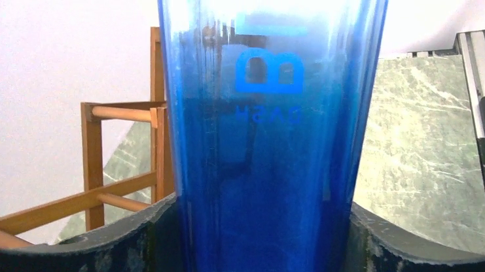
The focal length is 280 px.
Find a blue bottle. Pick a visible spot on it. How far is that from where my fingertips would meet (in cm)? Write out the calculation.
Where the fingertips would meet: pixel (260, 192), depth ≈ 14.9 cm
Blue bottle: pixel (271, 60), depth ≈ 7.8 cm
Ahead = object depth - fingertip depth = 7.8 - 14.9 = -7.1 cm
Right of the fingertips ≈ 0.6 cm
Down from the fingertips ≈ -4.5 cm
Distance = sqrt(ahead^2 + right^2 + down^2) = sqrt((-7.1)^2 + 0.6^2 + (-4.5)^2) = 8.4 cm
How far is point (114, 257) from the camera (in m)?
0.065
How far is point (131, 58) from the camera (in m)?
0.679
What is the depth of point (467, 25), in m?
0.550
